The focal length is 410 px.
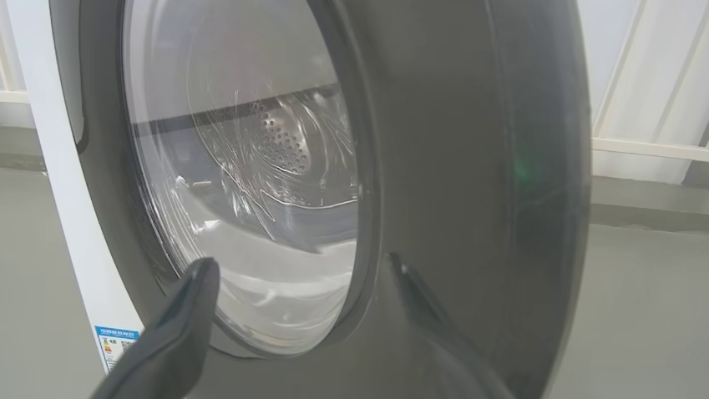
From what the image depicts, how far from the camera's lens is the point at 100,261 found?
1.555 ft

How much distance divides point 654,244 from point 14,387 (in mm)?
1503

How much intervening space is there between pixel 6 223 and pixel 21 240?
0.12 meters

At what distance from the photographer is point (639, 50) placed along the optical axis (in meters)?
1.20

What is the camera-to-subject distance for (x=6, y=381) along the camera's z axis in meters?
0.57

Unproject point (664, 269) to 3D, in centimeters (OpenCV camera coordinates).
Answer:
(77.7, 17.6, 110.4)

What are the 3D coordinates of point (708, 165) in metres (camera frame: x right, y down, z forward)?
(1.162, -0.112, 1.441)

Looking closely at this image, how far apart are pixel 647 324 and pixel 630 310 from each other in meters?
0.04

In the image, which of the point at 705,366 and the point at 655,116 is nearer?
the point at 705,366

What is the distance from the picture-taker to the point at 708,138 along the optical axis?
1362mm

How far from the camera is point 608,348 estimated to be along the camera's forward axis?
0.81 m

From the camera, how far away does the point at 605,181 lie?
1455 millimetres

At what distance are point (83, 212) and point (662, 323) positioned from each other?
42.06 inches

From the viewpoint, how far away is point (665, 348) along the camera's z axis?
2.714ft

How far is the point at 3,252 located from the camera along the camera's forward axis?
843mm

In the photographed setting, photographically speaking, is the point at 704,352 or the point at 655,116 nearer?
the point at 704,352

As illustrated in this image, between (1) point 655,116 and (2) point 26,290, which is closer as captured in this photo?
(2) point 26,290

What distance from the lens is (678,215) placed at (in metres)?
1.32

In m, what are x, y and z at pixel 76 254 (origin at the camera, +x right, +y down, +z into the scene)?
(-0.338, 0.068, 0.473)

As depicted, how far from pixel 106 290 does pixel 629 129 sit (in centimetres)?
144.9

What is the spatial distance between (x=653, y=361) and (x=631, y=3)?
0.70m
